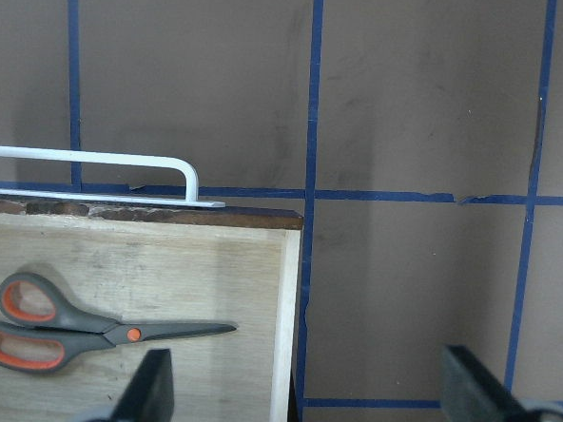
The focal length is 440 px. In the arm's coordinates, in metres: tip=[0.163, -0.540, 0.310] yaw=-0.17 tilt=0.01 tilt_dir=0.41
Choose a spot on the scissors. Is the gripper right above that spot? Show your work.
Scissors: at (60, 331)
Going straight down, the gripper lands at: (285, 257)
Error right in the picture ~ -0.179 m
Error up in the picture ~ -0.064 m
Picture right, in the arm's axes = (cos(yaw), sin(yaw)) = (cos(-0.17), sin(-0.17)) = (0.986, -0.169)
Picture up, in the arm's axes = (-sin(yaw), cos(yaw)) = (0.169, 0.986)
Move = error right * picture right + error up * picture up = -0.179 * (0.986, -0.169) + (-0.064) * (0.169, 0.986) = (-0.187, -0.033) m
New position = tip + move = (0.163, -0.540) + (-0.187, -0.033) = (-0.024, -0.573) m
Distance to move = sqrt((-0.187)**2 + (-0.033)**2) = 0.190 m
Lined up (within 0.02 m)? 0.190 >= 0.02, so no
